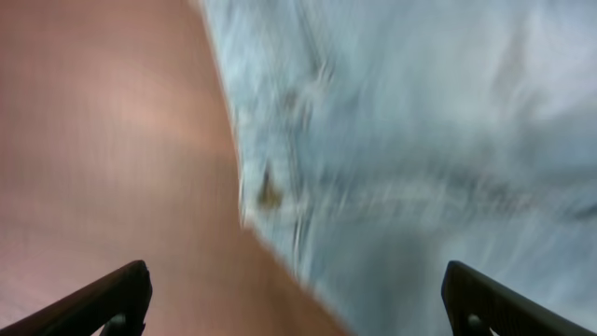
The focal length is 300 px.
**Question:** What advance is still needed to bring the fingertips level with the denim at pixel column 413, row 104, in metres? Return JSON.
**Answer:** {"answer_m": 0.195}

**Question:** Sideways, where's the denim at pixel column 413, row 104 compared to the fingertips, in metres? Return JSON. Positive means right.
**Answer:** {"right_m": 0.103}

